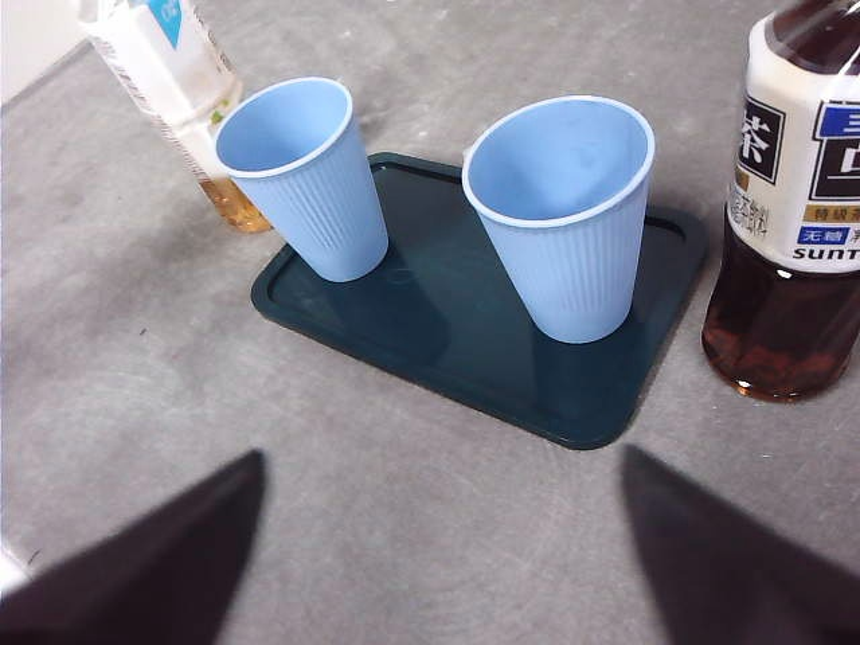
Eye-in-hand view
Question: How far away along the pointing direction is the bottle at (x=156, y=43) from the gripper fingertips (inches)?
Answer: 10.6 in

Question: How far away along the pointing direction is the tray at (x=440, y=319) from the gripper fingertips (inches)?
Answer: 9.3 in

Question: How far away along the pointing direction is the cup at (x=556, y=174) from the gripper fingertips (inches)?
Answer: 8.6 in

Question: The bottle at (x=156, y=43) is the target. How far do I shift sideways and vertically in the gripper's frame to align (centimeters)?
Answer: left by 15.9 cm; up by 9.3 cm

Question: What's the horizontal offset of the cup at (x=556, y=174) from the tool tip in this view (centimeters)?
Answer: right by 6.0 cm

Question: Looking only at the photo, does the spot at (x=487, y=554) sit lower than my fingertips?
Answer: yes

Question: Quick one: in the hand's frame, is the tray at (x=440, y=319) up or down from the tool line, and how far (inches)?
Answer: down by 2.3 in

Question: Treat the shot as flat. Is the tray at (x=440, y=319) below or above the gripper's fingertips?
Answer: above

